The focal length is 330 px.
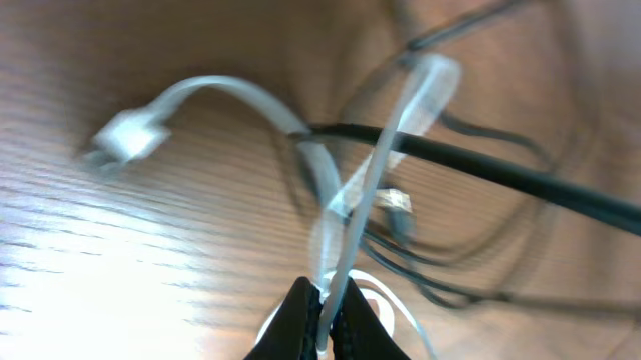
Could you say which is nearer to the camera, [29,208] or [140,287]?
[29,208]

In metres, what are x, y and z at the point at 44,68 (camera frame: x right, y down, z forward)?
(-0.087, -0.035, 0.101)

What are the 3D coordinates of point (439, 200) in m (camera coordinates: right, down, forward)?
(0.075, 0.013, 0.210)

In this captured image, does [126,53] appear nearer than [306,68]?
Yes

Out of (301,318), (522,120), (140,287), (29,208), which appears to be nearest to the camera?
(301,318)

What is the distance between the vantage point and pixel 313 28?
140mm

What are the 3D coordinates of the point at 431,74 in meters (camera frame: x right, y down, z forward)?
(0.060, -0.059, 0.179)

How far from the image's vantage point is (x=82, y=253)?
0.12 m

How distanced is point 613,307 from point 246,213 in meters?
0.57

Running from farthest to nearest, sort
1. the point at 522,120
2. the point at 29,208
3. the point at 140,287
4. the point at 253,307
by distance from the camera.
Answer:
the point at 522,120, the point at 253,307, the point at 140,287, the point at 29,208

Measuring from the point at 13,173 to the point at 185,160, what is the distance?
5.2 centimetres

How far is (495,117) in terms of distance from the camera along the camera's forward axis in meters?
0.22

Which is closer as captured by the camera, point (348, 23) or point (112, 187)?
point (112, 187)

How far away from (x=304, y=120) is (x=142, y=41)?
0.07 m

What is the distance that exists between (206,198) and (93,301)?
0.06 m

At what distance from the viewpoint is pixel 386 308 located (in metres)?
0.21

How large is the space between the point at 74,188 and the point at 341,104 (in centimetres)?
11.2

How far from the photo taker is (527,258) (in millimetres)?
292

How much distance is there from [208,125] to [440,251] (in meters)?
0.17

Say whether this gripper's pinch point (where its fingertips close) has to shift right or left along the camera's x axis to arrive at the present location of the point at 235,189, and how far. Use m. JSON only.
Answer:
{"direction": "left", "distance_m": 0.037}

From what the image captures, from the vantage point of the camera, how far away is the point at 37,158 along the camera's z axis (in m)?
0.10

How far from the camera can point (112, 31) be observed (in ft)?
0.35

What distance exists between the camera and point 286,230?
0.16 meters

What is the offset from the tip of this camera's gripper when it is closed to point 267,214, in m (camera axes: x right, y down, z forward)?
(-0.025, -0.018, 0.057)

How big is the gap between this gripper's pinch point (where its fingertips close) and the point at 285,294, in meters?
0.08

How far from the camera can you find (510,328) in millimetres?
313

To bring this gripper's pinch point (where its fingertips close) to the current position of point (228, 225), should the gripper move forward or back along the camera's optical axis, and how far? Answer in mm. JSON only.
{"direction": "forward", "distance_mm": 49}
